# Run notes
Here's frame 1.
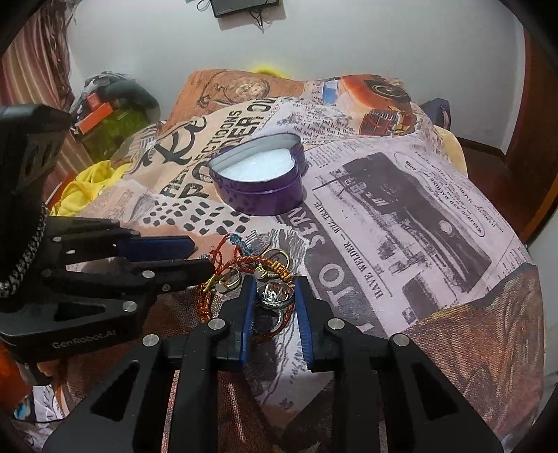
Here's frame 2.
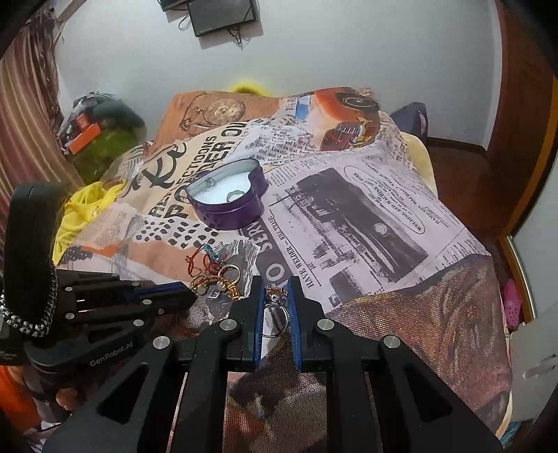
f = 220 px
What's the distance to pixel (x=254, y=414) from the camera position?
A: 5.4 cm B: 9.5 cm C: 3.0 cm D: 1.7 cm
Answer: B: 9.5 cm
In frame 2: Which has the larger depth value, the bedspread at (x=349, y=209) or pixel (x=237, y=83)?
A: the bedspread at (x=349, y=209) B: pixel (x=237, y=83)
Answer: B: pixel (x=237, y=83)
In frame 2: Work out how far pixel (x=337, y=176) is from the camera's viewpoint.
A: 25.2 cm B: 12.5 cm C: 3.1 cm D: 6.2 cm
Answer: A: 25.2 cm
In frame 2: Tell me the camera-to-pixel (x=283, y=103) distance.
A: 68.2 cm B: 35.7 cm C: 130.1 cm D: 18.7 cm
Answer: A: 68.2 cm
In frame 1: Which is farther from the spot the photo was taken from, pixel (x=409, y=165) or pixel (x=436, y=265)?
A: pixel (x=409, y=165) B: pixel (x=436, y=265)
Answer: A: pixel (x=409, y=165)
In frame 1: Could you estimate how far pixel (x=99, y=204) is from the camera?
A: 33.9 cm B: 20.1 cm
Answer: B: 20.1 cm
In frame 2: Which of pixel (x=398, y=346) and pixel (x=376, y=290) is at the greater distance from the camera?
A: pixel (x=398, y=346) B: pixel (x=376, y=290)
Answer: B: pixel (x=376, y=290)
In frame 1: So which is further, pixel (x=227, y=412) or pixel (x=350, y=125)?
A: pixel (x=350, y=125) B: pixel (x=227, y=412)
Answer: A: pixel (x=350, y=125)
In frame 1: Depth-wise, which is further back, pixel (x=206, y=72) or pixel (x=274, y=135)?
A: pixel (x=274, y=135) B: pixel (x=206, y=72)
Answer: B: pixel (x=206, y=72)
